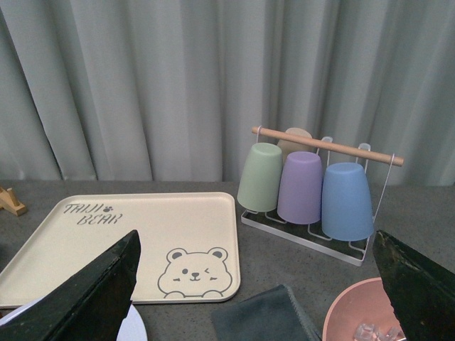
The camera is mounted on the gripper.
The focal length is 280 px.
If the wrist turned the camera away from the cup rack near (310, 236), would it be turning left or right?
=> left
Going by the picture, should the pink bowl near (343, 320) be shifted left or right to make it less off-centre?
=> left
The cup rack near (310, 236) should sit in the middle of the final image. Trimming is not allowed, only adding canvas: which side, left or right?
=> right
